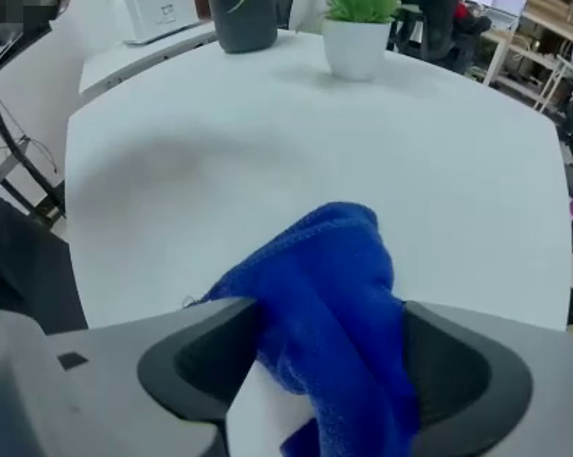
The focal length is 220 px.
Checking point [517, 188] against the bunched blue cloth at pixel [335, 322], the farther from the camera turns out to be point [517, 188].
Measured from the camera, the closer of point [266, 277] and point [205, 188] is point [266, 277].
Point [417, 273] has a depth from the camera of 12.1 centimeters.
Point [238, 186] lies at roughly 18.1 centimeters from the camera.
